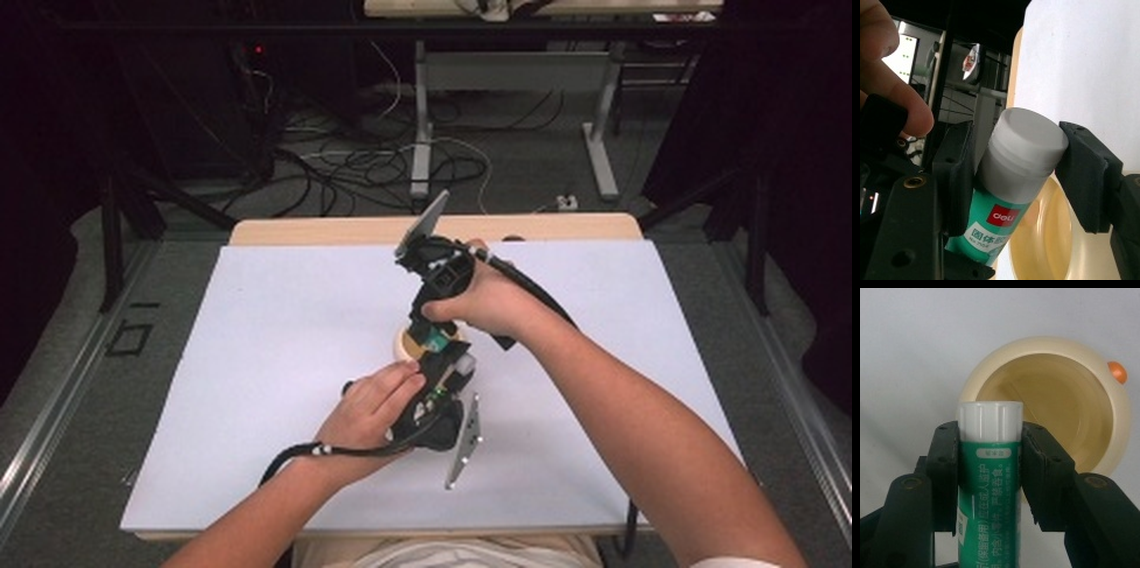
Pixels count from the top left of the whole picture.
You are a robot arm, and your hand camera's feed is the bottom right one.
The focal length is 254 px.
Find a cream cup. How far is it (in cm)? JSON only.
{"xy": [1046, 405], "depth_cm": 23.4}
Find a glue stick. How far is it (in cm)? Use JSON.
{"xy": [988, 481], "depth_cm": 8.9}
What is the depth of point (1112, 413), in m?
0.133
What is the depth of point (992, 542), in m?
0.088
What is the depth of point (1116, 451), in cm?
13.5
